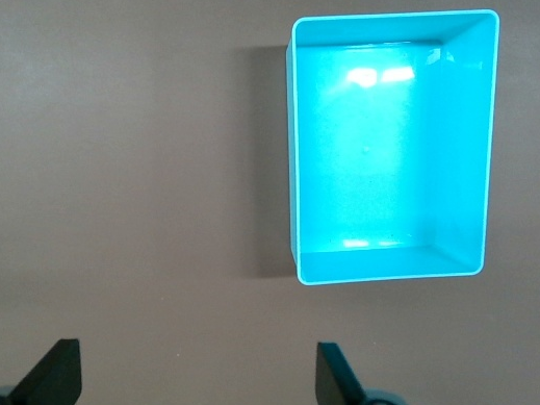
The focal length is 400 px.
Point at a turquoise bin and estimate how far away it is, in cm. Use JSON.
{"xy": [391, 92], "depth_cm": 57.8}
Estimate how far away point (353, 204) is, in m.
0.606
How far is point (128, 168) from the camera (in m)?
0.585
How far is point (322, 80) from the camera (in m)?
0.572
